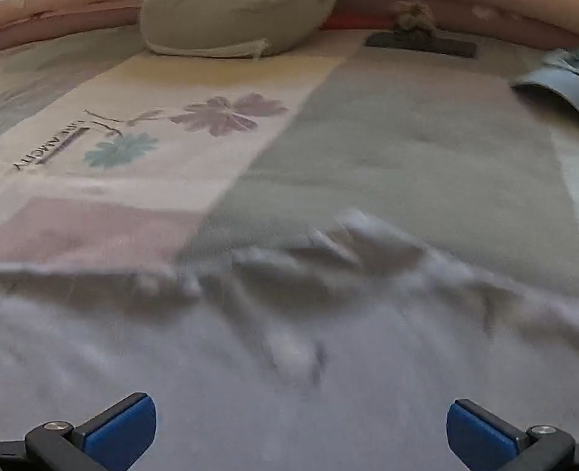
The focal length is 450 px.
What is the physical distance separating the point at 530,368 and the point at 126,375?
181mm

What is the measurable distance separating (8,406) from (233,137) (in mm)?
276

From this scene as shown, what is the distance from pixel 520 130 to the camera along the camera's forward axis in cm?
37.8

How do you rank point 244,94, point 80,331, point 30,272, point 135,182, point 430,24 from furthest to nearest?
point 430,24, point 244,94, point 135,182, point 30,272, point 80,331

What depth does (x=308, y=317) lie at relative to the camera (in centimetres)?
20.4

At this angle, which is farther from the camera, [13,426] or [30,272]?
[30,272]

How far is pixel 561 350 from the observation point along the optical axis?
0.18m

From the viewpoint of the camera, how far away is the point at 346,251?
0.738ft

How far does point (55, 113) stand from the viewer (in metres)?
0.49

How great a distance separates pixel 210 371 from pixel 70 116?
41.5 cm

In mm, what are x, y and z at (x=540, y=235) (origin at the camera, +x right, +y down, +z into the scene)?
(157, -4, 255)

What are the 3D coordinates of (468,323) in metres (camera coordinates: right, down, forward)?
(0.083, 0.039, 0.195)

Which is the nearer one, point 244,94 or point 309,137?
point 309,137

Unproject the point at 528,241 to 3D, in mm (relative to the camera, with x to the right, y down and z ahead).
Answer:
(146, 0, 250)

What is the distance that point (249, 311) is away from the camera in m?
0.21

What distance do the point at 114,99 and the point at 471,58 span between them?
0.47m

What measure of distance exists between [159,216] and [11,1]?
115.8 cm

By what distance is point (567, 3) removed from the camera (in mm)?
575

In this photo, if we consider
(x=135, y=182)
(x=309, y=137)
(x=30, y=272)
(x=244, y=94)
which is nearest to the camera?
(x=30, y=272)

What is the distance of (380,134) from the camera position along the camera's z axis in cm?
36.8

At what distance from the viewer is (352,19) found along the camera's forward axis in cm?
70.3

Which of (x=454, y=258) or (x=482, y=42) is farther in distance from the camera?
(x=482, y=42)

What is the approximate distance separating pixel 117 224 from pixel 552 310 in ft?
0.87
